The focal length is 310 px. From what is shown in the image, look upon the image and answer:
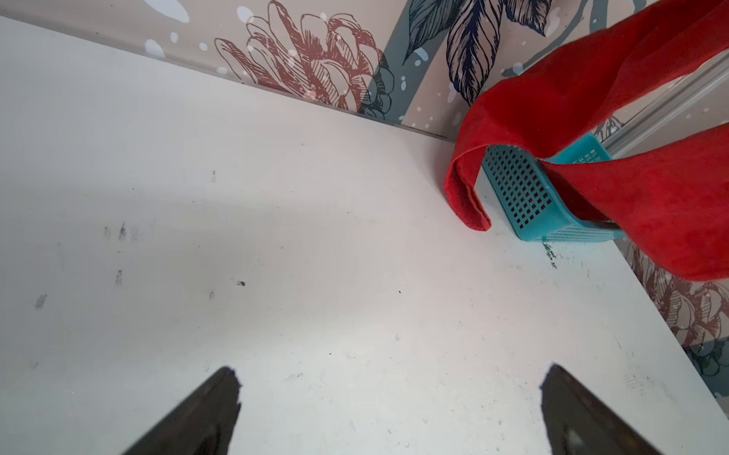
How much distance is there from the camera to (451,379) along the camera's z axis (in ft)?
1.066

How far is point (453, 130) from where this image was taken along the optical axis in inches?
23.87

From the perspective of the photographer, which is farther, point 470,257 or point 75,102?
point 470,257

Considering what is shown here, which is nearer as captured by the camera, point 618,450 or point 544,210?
point 618,450

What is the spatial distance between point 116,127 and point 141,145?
0.026 meters

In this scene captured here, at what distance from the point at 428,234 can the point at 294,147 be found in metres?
0.205

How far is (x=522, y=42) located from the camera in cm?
48.0

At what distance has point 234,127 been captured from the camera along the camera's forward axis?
365mm

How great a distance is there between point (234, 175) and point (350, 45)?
9.74 inches

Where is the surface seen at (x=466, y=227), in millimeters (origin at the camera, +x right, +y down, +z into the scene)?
(156, -1, 462)

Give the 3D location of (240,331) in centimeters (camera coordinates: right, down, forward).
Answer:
(-9.8, 7.7, 26.7)

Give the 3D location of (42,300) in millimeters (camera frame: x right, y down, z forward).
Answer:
(-210, 43, 226)

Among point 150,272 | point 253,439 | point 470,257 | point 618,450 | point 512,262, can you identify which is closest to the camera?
point 618,450

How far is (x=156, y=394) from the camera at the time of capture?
0.227 m

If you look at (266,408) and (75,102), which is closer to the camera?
(266,408)

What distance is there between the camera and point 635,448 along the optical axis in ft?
0.206

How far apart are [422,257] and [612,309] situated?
0.401 metres

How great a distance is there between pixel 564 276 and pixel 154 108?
0.620 metres

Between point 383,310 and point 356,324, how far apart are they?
0.117 ft

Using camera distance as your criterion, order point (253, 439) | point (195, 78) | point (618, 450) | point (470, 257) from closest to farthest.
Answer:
point (618, 450) < point (253, 439) < point (195, 78) < point (470, 257)

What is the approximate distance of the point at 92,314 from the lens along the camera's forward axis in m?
0.233

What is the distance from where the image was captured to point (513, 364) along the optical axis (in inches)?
14.58

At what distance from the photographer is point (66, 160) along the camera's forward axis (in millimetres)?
274
